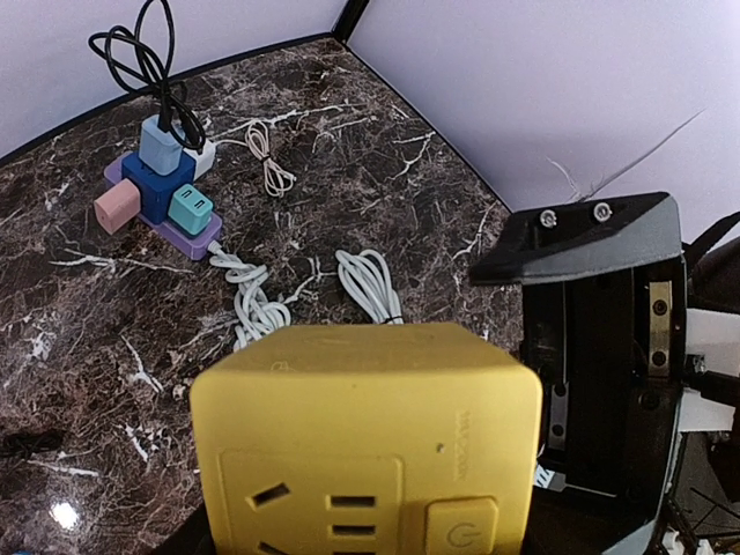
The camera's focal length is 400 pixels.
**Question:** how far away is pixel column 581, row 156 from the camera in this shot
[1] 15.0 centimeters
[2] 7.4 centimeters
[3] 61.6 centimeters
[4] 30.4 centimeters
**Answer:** 3

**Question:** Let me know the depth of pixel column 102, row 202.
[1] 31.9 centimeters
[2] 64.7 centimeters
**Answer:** 1

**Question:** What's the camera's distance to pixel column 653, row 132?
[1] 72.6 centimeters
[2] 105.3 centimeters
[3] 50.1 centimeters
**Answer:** 3

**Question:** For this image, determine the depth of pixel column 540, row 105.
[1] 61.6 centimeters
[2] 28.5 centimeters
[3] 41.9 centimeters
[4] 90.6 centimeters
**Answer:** 1

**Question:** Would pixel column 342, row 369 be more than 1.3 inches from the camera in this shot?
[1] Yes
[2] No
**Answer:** 1

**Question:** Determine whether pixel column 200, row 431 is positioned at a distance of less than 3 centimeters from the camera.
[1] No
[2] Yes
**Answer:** 1

